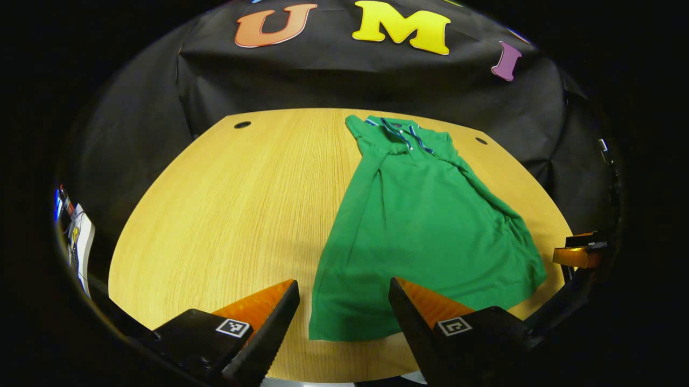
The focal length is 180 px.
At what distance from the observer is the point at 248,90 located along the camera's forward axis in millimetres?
434

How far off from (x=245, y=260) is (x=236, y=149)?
27.5 cm

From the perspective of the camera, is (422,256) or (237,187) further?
(237,187)

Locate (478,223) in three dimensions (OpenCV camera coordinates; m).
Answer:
(0.219, 0.050, 0.215)

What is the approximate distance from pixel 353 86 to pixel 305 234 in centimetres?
54.3

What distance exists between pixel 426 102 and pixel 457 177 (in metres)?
0.422

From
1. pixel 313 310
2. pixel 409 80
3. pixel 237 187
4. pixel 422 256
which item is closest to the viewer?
pixel 313 310

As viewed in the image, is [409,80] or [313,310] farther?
[409,80]

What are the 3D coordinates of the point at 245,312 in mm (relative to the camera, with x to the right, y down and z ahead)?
(-63, 85, 72)

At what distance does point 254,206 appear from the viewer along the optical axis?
8.80 inches

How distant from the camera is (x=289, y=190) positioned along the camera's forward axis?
25.0cm

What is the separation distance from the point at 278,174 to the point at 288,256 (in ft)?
0.504

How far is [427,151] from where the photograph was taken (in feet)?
1.096

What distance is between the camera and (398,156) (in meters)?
0.322

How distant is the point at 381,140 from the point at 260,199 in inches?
10.88

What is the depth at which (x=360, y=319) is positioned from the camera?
13.7 centimetres

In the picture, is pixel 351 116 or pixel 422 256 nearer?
pixel 422 256

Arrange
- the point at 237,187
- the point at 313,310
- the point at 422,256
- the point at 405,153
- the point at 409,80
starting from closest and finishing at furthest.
the point at 313,310
the point at 422,256
the point at 237,187
the point at 405,153
the point at 409,80

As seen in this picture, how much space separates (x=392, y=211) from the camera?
23.2cm

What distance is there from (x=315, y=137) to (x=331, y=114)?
156 millimetres

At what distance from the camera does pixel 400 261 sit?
18.5cm

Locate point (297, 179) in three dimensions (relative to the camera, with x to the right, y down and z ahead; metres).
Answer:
(-0.074, -0.030, 0.265)

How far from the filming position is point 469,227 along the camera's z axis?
21.2 centimetres
